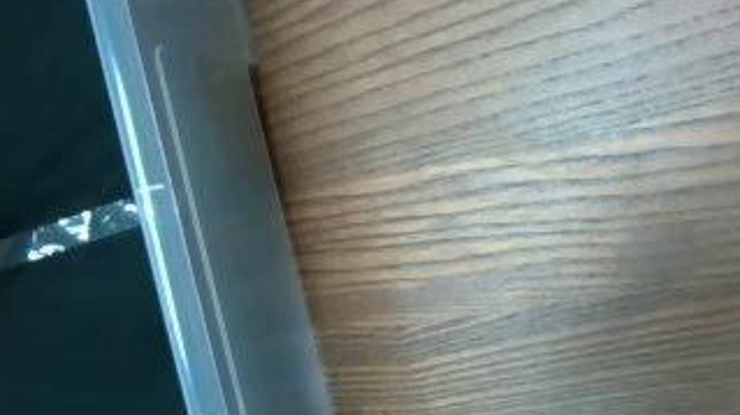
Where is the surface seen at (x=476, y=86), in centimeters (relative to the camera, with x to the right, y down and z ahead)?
(5.0, -5.5, 35.0)

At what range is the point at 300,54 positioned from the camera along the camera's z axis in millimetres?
379

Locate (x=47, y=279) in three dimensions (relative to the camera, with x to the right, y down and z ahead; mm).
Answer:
(-138, 31, 325)

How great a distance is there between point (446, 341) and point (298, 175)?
0.366 feet

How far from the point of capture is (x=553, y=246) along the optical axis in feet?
1.122

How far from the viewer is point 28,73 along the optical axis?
31.1 cm

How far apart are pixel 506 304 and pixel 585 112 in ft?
0.311

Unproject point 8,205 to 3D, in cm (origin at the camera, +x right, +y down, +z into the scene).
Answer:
(-15.5, -0.1, 32.7)

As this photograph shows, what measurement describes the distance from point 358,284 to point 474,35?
5.16 inches

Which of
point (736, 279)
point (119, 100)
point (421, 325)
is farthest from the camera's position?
point (421, 325)

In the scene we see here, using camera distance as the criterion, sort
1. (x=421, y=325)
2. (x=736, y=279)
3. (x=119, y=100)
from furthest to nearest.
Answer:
(x=421, y=325), (x=736, y=279), (x=119, y=100)

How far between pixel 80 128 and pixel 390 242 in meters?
0.149

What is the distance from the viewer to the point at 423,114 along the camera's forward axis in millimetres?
359

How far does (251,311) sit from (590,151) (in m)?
0.163

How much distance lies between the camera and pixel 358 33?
0.368 m

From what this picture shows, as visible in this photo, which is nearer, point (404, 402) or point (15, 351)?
point (15, 351)

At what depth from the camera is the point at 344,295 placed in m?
0.378

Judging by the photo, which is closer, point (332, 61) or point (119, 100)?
point (119, 100)

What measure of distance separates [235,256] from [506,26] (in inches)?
6.29

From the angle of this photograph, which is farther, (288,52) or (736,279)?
(288,52)

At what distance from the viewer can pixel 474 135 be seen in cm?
35.1

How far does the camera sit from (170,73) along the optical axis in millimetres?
274

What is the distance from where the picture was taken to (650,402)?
33.1 cm
